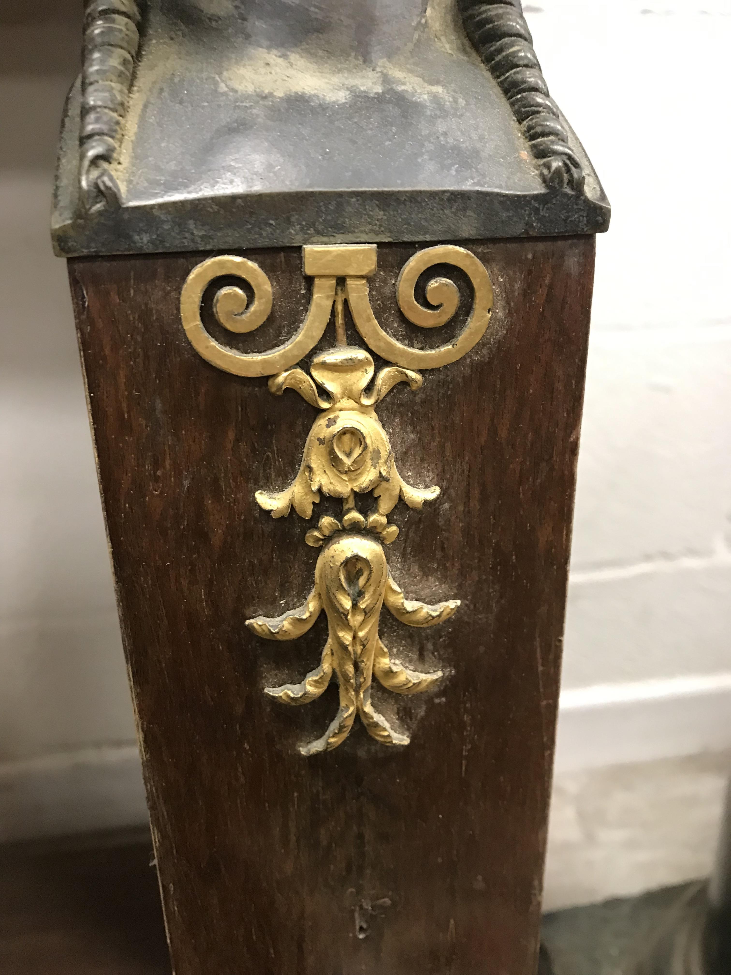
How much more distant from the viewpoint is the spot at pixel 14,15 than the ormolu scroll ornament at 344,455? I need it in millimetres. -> 81 mm
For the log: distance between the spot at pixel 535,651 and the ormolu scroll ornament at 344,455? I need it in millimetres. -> 86 mm
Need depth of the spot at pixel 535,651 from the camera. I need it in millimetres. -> 309 mm
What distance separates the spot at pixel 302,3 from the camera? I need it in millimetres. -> 274 mm
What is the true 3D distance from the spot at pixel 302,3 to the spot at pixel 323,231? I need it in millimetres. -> 67 mm
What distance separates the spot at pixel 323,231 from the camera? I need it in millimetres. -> 254 mm
